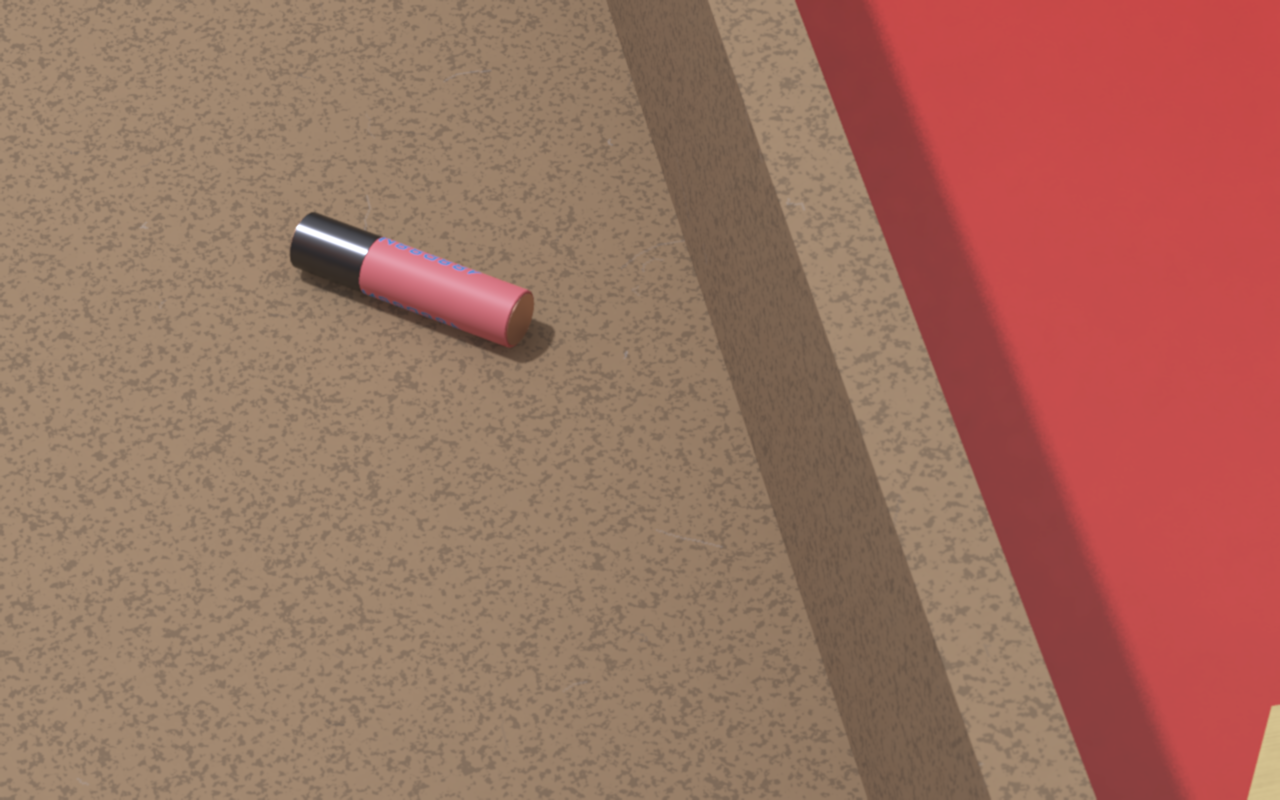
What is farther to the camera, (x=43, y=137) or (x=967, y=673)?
(x=43, y=137)

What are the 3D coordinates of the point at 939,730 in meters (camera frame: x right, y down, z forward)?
(0.042, 0.046, 0.564)

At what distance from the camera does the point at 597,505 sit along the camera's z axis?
2.207 feet

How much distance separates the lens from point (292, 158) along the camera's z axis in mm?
733

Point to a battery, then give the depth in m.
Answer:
(412,279), 0.698 m

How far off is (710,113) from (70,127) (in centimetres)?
13.7

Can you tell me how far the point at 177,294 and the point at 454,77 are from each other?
74 millimetres

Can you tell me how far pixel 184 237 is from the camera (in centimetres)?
71.9

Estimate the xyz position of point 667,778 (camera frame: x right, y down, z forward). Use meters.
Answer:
(0.004, 0.059, 0.632)

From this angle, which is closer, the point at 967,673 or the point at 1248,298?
the point at 967,673

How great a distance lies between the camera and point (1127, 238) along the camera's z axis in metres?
0.720

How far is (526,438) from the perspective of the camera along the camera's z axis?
2.243ft

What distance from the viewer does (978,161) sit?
734mm

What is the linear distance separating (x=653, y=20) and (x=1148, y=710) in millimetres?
156

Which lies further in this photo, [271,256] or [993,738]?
[271,256]

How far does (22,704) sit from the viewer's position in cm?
64.5

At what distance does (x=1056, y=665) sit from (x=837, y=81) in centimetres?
14.6

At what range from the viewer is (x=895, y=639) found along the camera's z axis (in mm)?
584
